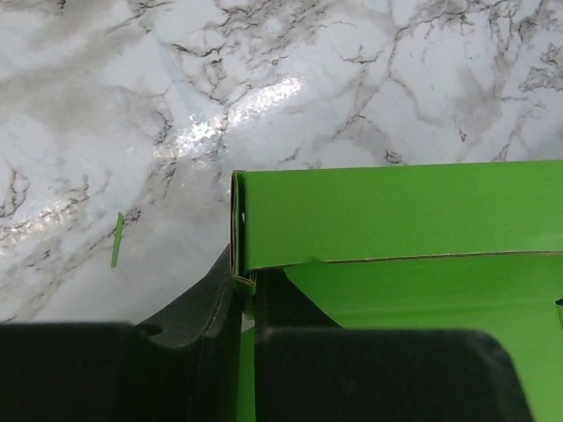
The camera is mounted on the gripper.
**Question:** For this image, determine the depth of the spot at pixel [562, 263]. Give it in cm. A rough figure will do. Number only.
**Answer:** 17

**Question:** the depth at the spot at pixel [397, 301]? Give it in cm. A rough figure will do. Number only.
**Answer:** 16

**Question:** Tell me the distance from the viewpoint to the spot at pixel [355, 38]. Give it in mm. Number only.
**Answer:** 275

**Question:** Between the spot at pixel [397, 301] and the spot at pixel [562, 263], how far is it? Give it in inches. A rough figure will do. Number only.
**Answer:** 3

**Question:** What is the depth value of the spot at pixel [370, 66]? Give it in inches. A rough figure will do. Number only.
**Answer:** 11

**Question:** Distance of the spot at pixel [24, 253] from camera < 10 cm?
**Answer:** no

